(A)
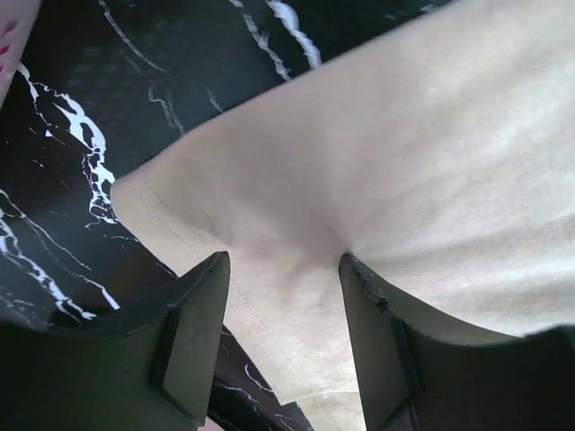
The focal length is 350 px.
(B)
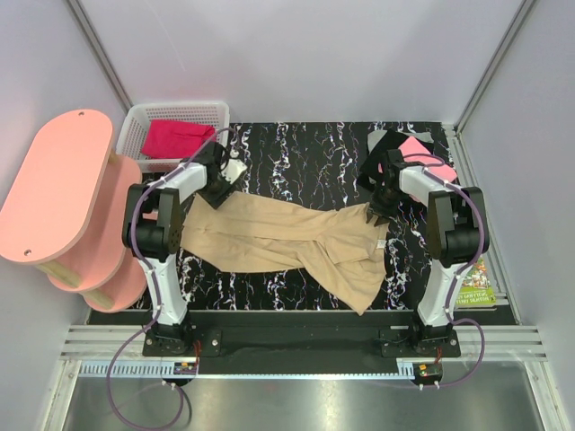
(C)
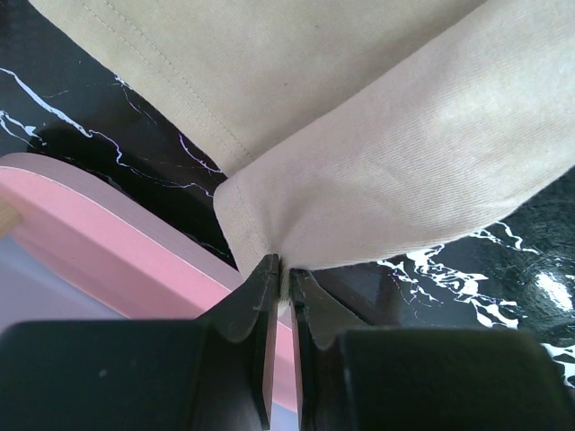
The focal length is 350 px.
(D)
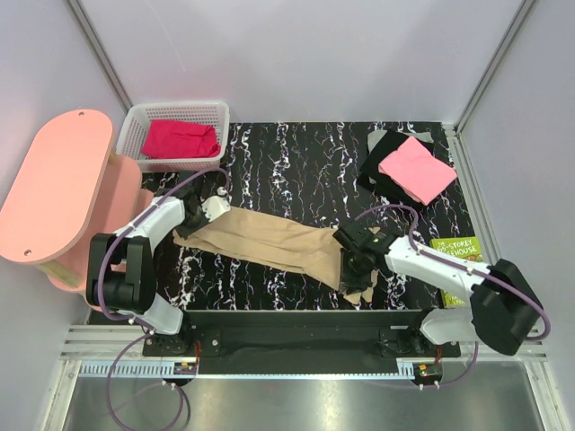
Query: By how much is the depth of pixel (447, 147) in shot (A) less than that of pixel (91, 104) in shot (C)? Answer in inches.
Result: 3.0 inches
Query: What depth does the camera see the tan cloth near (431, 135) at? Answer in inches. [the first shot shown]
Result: About 4.4 inches
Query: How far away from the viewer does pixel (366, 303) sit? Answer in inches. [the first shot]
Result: About 4.2 inches
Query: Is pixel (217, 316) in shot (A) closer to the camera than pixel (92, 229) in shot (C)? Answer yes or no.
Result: Yes
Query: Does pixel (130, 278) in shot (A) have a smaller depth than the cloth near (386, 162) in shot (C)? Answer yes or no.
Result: No
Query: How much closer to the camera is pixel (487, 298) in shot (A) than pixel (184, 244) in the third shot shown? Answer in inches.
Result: 3.2 inches
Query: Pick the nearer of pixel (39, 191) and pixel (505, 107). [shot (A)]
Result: Pixel (505, 107)
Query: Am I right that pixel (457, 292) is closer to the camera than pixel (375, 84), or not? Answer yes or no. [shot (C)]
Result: No
